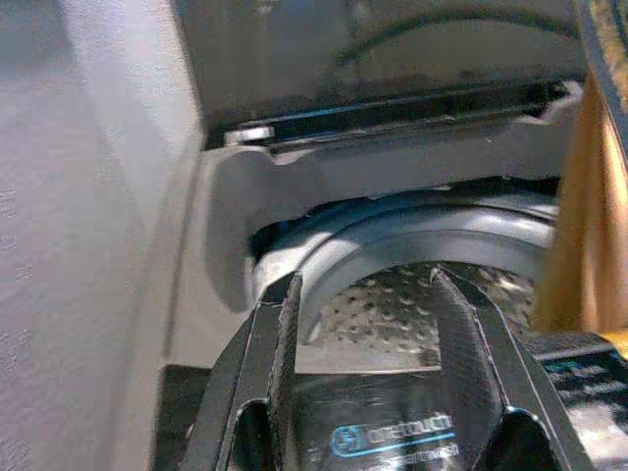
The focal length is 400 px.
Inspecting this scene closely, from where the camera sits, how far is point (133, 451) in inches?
6.52

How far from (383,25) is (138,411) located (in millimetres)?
391

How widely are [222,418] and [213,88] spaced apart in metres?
0.380

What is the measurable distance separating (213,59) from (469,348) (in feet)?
1.236

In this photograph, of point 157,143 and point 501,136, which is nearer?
point 501,136

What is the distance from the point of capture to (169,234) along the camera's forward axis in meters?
0.282

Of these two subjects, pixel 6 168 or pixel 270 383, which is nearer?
pixel 270 383

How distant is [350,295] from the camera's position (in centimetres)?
56.4

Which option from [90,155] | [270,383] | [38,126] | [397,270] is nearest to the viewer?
[270,383]

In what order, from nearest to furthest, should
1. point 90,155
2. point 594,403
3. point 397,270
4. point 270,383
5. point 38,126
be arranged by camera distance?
1. point 270,383
2. point 594,403
3. point 38,126
4. point 90,155
5. point 397,270

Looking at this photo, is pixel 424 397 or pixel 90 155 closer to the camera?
pixel 424 397

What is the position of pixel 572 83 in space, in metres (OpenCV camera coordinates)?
(0.270, -0.160, 0.424)

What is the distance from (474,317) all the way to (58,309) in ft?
1.382

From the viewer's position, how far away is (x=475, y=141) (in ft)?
1.430

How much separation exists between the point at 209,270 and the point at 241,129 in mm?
198

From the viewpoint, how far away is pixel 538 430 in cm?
6.2

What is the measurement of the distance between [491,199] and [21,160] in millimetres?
520

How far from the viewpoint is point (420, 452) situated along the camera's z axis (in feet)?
0.481

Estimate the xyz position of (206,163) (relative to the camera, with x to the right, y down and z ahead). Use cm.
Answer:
(-10.5, -6.6, 37.3)

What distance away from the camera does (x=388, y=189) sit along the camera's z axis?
1.508 ft

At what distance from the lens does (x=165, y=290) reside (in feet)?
0.776

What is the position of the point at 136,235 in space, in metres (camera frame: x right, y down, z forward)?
(-0.279, 0.001, 0.609)

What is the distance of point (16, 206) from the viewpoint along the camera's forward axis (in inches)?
14.03
